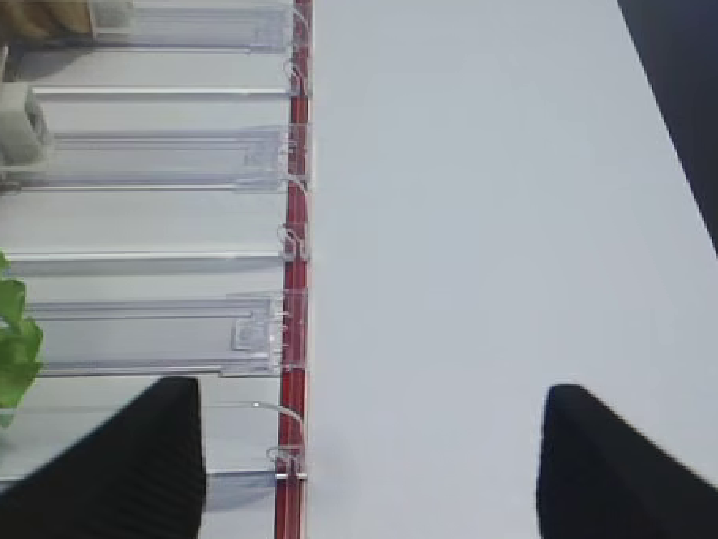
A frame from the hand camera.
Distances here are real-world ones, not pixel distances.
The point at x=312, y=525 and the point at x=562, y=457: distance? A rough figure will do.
~20 centimetres
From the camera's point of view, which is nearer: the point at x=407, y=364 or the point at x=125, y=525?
the point at x=125, y=525
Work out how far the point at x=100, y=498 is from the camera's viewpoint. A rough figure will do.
~8 centimetres
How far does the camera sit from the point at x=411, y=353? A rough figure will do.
~33 centimetres
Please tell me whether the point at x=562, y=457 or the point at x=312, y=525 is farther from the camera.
the point at x=312, y=525
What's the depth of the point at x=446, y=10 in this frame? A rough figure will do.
~48 centimetres
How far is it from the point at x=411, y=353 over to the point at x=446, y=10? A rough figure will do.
~25 centimetres
